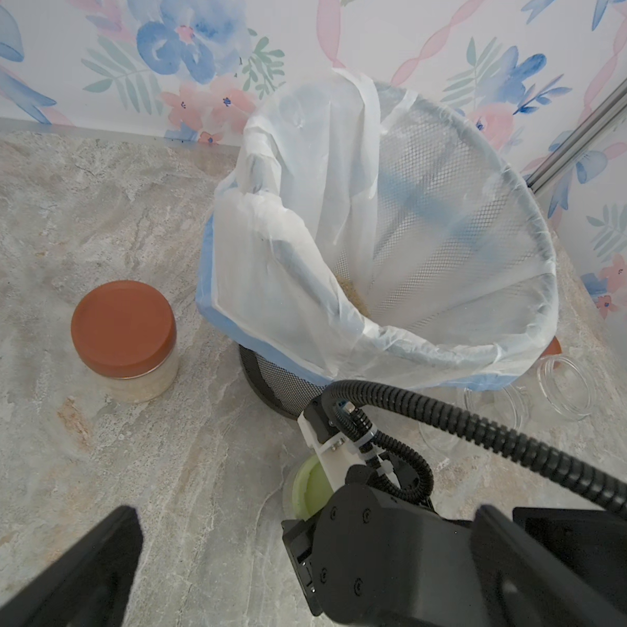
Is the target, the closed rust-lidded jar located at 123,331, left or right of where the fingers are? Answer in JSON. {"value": "left"}
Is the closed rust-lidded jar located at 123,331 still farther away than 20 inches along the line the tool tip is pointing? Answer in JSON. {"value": false}
